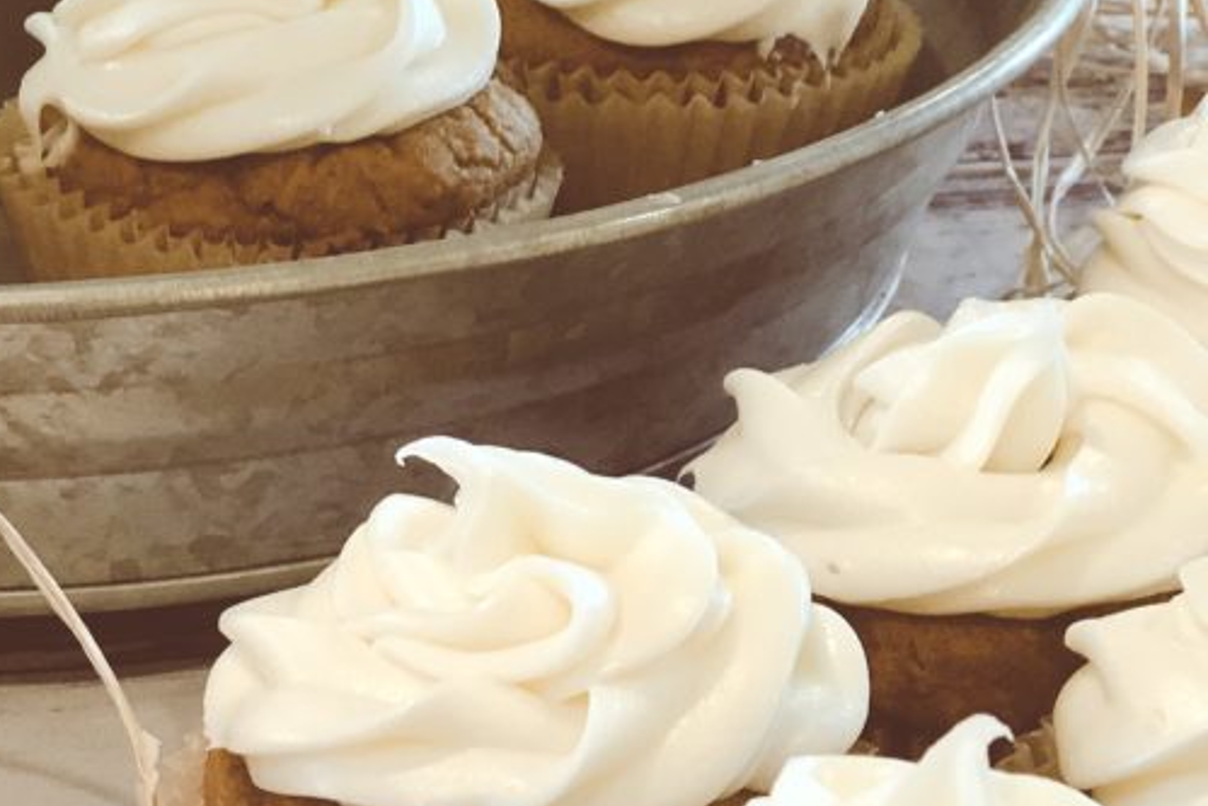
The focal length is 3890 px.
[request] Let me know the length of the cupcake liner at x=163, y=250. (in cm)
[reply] I make the cupcake liner at x=163, y=250 about 7 cm.
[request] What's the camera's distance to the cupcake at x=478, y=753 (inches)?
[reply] It's 15 in away.
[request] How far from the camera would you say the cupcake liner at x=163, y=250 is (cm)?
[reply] Roughly 48 cm from the viewpoint.
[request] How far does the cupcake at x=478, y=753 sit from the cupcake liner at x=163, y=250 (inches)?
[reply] About 5 in apart.
